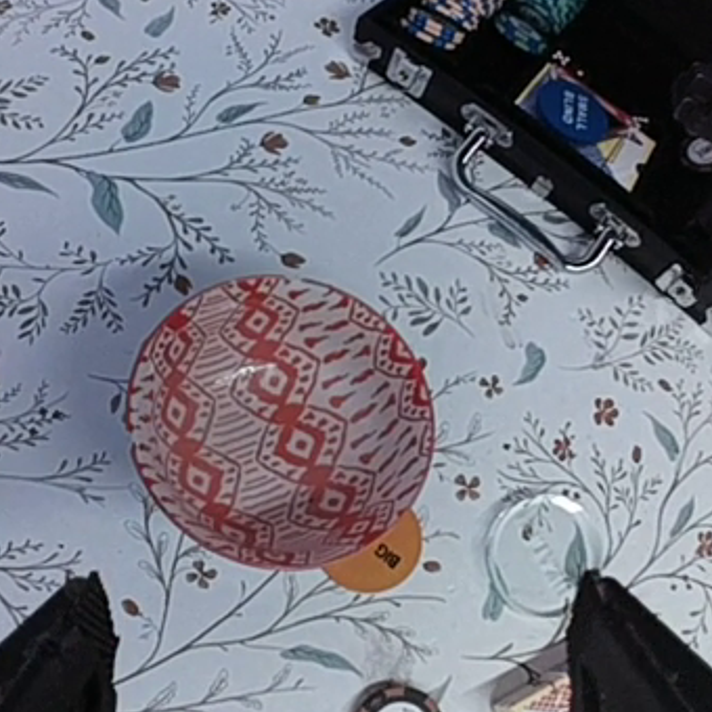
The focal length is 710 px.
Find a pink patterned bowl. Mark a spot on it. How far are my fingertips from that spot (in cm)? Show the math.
Where the fingertips would meet: at (341, 617), depth ≈ 9.4 cm
Pink patterned bowl: at (277, 401), depth ≈ 30.9 cm
Ahead = object depth - fingertip depth = 30.9 - 9.4 = 21.5 cm
Right of the fingertips ≈ -2.8 cm
Down from the fingertips ≈ 1.2 cm
Straight-line distance = sqrt(ahead^2 + right^2 + down^2) = sqrt(21.5^2 + (-2.8)^2 + 1.2^2) = 21.7 cm
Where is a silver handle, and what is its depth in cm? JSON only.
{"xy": [478, 139], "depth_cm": 40.3}
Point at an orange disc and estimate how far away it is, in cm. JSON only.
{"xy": [380, 568], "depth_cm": 28.9}
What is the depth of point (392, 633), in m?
0.278
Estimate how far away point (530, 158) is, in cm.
40.6
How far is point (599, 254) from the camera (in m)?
0.392
